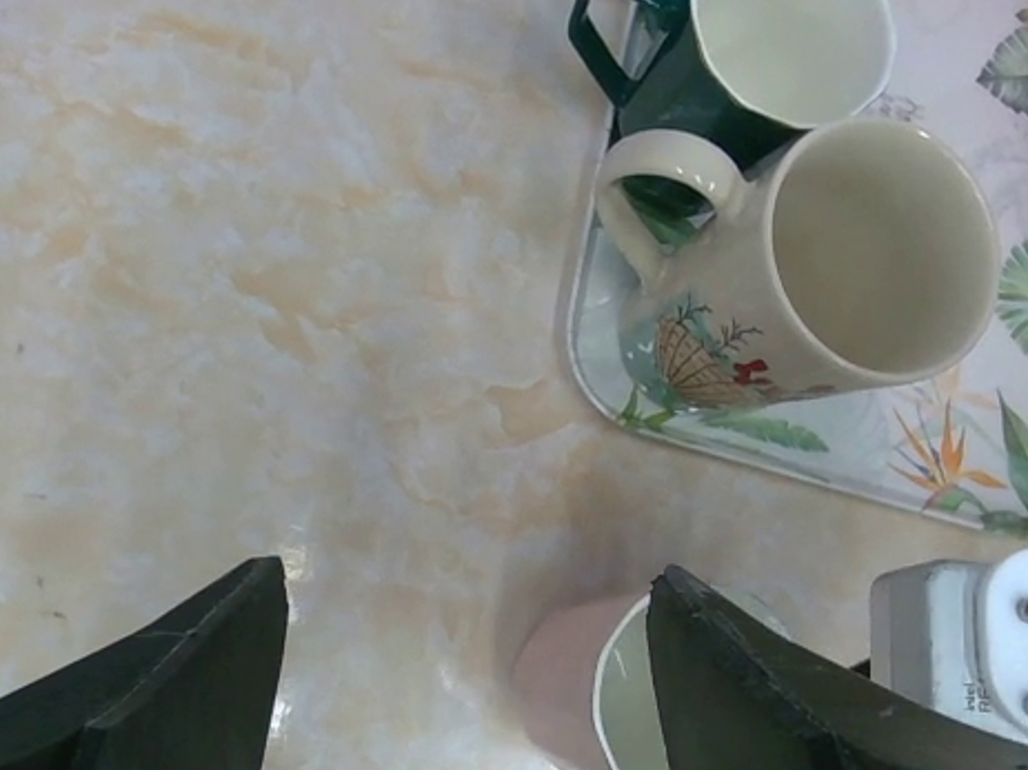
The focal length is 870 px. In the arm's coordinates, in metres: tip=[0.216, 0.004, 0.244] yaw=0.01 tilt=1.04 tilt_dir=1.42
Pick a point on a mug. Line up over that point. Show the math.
Mug: pixel (840, 274)
Spot straight below the gripper: (325, 596)
Error right in the picture ≈ 0.200 m
Error up in the picture ≈ 0.131 m
Picture right, in the arm's axes = (cos(yaw), sin(yaw)) = (cos(0.01), sin(0.01)) = (1.000, 0.010)
Picture up, in the arm's axes = (-sin(yaw), cos(yaw)) = (-0.010, 1.000)
Move = error right × picture right + error up × picture up = 0.200 × (1.000, 0.010) + 0.131 × (-0.010, 1.000) = (0.199, 0.133) m
Target = tip + move = (0.216, 0.004) + (0.199, 0.133) = (0.415, 0.137) m
Distance to move = √(0.199² + 0.133²) = 0.239 m
Lined up before moving (within 0.02 m)? 0.239 ≥ 0.02, so no
